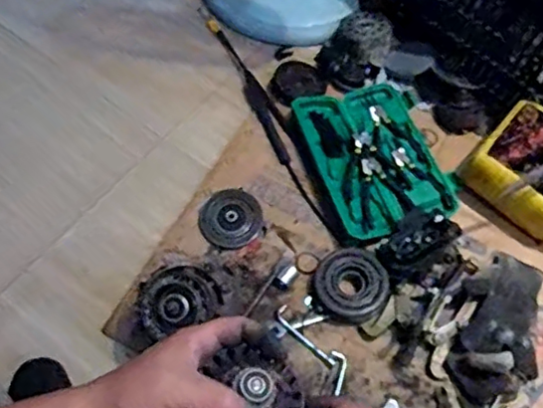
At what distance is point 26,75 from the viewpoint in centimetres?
124.0

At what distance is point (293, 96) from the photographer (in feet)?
3.661

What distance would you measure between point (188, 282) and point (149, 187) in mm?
322

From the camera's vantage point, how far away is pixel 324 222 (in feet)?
3.311

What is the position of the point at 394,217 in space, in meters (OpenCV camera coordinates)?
(0.204, 0.022, 0.988)

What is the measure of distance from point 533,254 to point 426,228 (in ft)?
0.673

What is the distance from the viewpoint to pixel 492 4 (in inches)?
41.11

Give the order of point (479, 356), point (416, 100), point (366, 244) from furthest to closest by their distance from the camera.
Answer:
point (416, 100) > point (366, 244) > point (479, 356)

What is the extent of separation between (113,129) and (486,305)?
814 mm

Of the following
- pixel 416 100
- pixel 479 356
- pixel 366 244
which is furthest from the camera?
pixel 416 100

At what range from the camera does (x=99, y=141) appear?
1264mm

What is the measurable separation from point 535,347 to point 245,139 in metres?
0.591

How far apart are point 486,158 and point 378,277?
26.3 centimetres

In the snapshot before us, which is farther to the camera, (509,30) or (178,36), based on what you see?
(178,36)

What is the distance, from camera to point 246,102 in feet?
3.720

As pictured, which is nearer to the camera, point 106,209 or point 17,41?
point 106,209

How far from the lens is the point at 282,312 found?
0.928 meters

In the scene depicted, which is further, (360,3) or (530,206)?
(360,3)

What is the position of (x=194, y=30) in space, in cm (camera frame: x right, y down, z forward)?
(-16.0, -35.9, 123.0)

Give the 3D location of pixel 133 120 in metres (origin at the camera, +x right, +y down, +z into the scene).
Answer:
(-0.291, -0.175, 1.252)

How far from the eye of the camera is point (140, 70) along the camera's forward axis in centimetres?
123.2

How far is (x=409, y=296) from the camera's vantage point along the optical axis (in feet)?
3.030

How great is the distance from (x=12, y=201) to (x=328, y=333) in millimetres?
757
